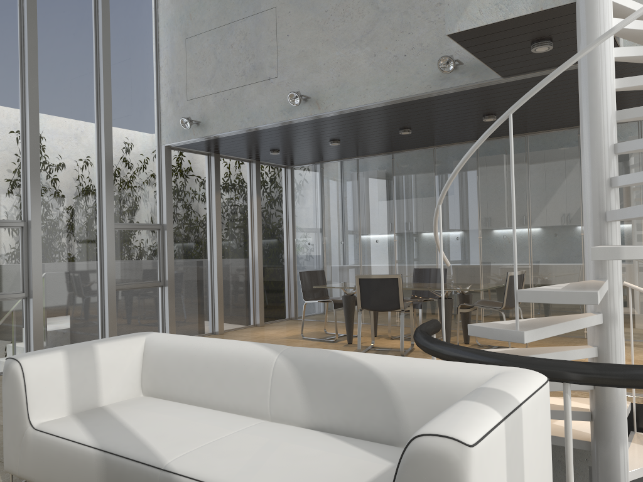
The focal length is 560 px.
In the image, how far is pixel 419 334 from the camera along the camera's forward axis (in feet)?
11.1

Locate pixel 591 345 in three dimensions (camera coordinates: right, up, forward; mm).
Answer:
(1621, -627, 3339)

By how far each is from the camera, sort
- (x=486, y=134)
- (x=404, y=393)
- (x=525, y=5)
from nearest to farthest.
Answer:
(x=404, y=393), (x=486, y=134), (x=525, y=5)

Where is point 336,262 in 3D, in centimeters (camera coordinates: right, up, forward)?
(26, -35, 923)

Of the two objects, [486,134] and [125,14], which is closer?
[486,134]

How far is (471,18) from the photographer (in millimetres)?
3793

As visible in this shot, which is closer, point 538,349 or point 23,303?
point 538,349

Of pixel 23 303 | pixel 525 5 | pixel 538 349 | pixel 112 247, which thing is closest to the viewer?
pixel 538 349

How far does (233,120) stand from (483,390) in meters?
5.50

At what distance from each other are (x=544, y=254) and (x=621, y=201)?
1.12m

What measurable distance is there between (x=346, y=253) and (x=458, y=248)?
6.30ft

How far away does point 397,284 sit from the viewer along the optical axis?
622 centimetres

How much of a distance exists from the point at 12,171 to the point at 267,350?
4514 millimetres

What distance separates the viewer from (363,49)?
5732mm

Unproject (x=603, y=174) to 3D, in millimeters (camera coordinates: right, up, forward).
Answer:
(1664, 394, 3282)

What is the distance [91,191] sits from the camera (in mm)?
6746

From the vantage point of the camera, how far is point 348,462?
7.14 feet

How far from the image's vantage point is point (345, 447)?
2336mm

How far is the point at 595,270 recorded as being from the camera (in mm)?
3306

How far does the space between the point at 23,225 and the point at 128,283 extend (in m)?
1.51

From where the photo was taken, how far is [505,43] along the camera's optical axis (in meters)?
4.08

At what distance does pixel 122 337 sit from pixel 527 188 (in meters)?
5.85

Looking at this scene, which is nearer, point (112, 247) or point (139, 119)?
point (112, 247)
